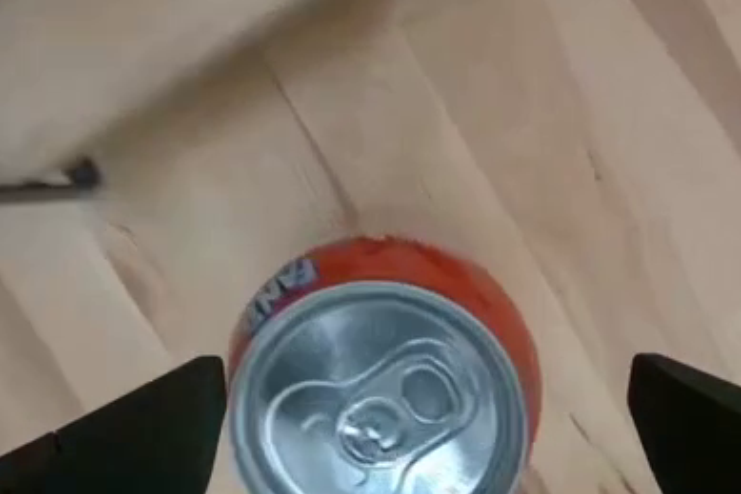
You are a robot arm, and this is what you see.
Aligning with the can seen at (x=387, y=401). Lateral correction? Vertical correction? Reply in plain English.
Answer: Centering the claw on the can seen at (x=387, y=401) means moving it 0.8 cm to the left and 0.3 cm down.
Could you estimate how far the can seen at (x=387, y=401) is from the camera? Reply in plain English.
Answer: The estimated depth of the can seen at (x=387, y=401) from the camera is 10.8 cm.
